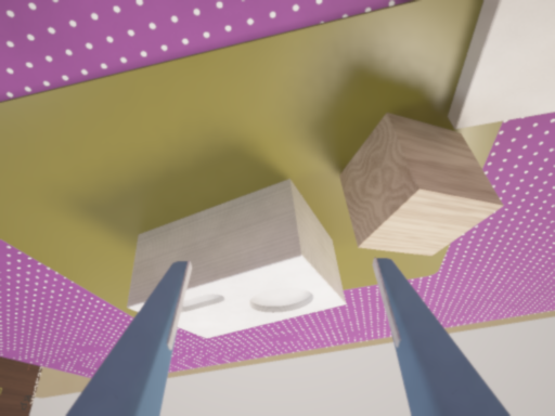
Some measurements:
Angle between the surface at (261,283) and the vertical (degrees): 90
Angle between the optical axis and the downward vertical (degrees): 54
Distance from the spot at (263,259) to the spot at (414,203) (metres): 0.080
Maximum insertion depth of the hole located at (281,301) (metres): 0.005
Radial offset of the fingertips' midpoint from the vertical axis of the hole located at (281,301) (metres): 0.096
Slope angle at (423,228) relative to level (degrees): 0
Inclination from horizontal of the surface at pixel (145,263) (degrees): 90
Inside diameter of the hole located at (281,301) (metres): 0.042
